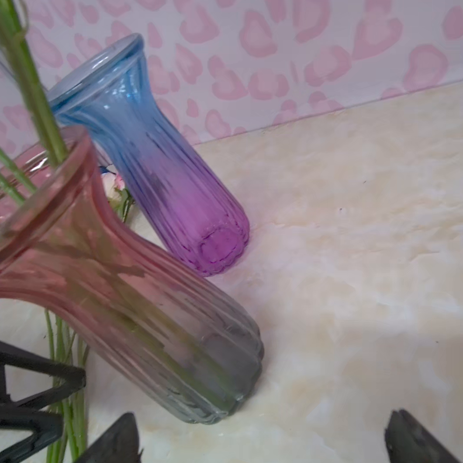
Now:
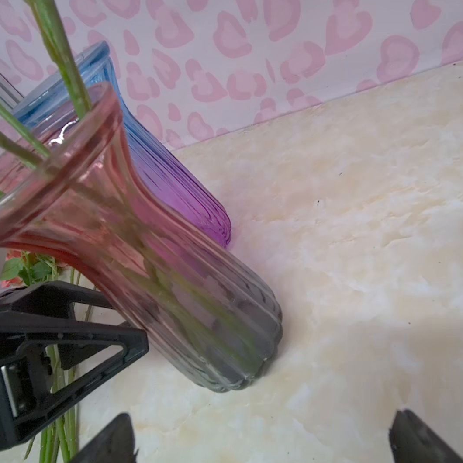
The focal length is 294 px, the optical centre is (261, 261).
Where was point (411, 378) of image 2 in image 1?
[438, 399]
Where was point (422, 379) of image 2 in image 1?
[450, 402]
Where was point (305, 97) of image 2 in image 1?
[327, 101]
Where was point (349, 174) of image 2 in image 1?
[373, 183]
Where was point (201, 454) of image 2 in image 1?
[215, 461]
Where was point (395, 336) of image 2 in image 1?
[421, 354]
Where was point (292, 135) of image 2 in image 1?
[314, 139]
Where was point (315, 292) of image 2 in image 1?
[336, 302]
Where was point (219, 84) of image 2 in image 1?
[241, 83]
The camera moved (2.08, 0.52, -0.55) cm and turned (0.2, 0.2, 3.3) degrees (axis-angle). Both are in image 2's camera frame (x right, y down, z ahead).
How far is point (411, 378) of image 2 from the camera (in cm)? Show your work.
Match in image 1: (438, 399)
Lens distortion: small, but non-square pixels can throw off triangulation
Depth ~ 21.2 cm
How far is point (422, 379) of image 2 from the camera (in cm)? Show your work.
Match in image 1: (450, 402)
Lens distortion: small, but non-square pixels can throw off triangulation
Depth ~ 20.8 cm
